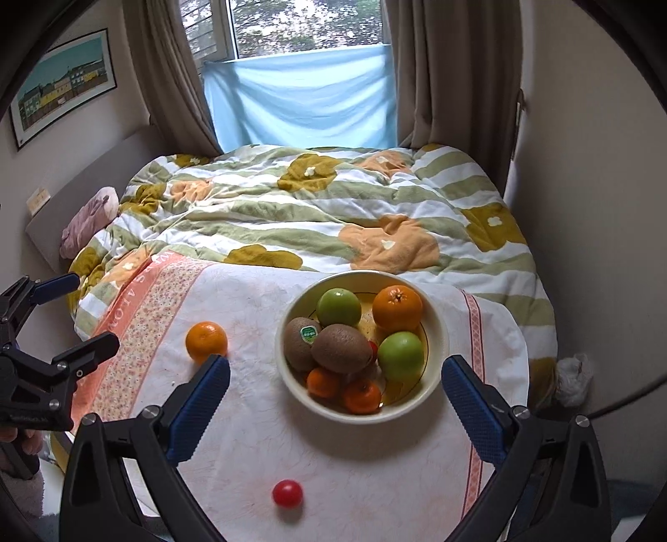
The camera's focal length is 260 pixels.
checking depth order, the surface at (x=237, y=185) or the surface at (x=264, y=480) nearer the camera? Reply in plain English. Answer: The surface at (x=264, y=480), by the look of it.
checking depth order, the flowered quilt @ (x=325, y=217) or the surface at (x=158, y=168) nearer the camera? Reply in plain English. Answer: The flowered quilt @ (x=325, y=217), by the look of it.
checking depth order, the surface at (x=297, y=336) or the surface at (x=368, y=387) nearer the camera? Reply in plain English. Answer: The surface at (x=368, y=387), by the look of it.
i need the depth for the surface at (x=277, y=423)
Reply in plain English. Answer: It's about 251 mm away.
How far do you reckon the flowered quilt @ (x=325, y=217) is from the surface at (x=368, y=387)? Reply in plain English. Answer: I get 626 mm.
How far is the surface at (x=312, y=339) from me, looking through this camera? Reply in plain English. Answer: 273 mm or so.
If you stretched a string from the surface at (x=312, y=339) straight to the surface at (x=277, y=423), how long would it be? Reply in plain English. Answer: 105 mm or so.
